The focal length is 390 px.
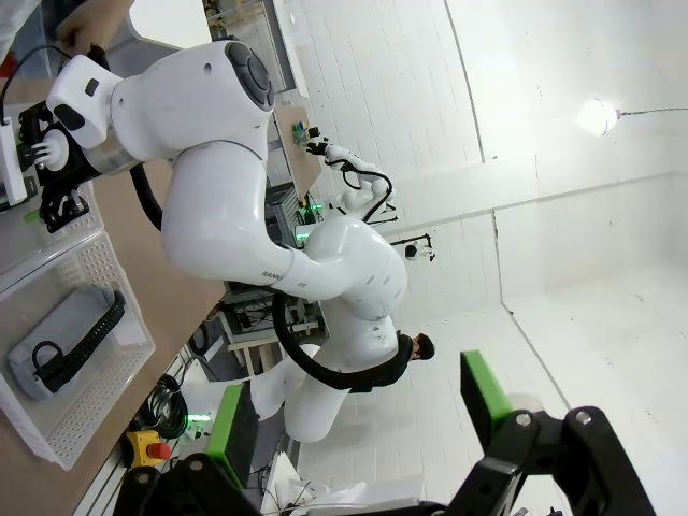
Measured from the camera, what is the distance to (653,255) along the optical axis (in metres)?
3.601

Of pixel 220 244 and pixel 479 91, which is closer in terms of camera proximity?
pixel 220 244

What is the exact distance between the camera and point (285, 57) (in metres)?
2.606

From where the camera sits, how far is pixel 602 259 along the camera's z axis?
3.725 m

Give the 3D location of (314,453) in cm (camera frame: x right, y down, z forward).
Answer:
(-26.3, 163.2, 309.3)

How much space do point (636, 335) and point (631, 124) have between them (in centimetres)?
216.1

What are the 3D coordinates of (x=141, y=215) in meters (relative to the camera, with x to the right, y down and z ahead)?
(-0.422, -0.100, 0.731)

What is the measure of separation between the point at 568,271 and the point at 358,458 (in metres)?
2.944

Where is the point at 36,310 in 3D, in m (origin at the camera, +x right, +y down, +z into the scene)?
(-0.428, 0.064, 0.417)

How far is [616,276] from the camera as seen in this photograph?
367.7 cm

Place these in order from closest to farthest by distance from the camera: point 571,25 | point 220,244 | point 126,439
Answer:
point 220,244 → point 126,439 → point 571,25

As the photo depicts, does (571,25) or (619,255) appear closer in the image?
(571,25)

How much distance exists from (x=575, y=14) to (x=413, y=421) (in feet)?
13.568

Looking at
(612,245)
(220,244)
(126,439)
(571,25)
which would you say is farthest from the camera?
(612,245)

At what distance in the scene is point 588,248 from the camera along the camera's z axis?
12.143ft

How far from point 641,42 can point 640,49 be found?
0.309 feet

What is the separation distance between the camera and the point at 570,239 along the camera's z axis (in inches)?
145.55

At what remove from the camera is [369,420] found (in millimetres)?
3233

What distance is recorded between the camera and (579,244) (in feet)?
12.132

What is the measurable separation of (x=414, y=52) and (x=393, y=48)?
190 millimetres

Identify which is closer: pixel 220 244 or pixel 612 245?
pixel 220 244

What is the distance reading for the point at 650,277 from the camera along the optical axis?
3372 millimetres

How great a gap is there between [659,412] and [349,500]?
239.5cm
